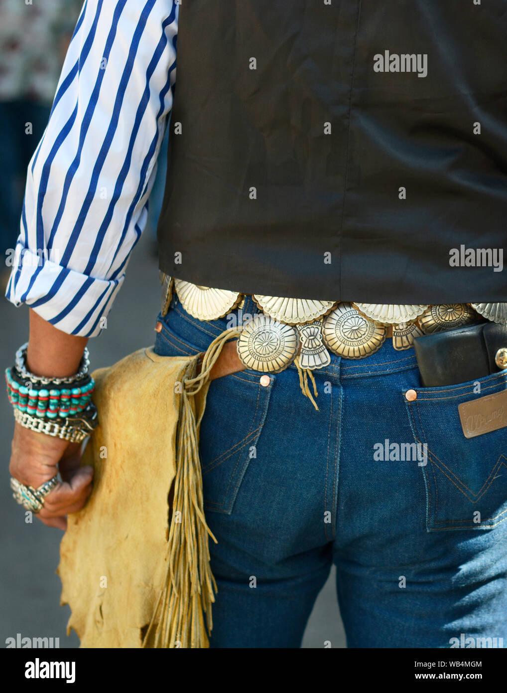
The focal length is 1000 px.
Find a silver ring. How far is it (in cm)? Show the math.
Pixel: (33, 493)
Edge pixels: (12, 496), (56, 485)
Span in the image = √((56 − 12)² + (496 − 485)²) = 45 px
Actual span ≈ 5.1 cm
Distance from the camera = focal length × actual span ÷ span in the image = 1000 × 5.1 ÷ 45 = 113.3 cm
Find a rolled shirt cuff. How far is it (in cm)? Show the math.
Pixel: (61, 292)
Edge pixels: (7, 263), (106, 314)
Span in the image = √((106 − 7)² + (314 − 263)²) = 111 px
Actual span ≈ 11.5 cm
Distance from the camera = focal length × actual span ÷ span in the image = 1000 × 11.5 ÷ 111 = 103.6 cm
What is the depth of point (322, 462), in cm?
98.9
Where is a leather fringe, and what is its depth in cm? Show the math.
Pixel: (187, 527)
Edge pixels: (179, 646), (214, 339)
Span in the image = √((214 − 179)² + (646 − 339)²) = 309 px
Actual span ≈ 32.5 cm
Distance from the camera = focal length × actual span ÷ span in the image = 1000 × 32.5 ÷ 309 = 105.2 cm
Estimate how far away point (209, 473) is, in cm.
104.4
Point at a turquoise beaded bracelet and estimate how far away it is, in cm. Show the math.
Pixel: (49, 397)
Edge pixels: (7, 393), (89, 401)
Span in the image = √((89 − 7)² + (401 − 393)²) = 82 px
Actual span ≈ 9.0 cm
Distance from the camera = focal length × actual span ÷ span in the image = 1000 × 9.0 ÷ 82 = 109.8 cm
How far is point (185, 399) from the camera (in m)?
1.03
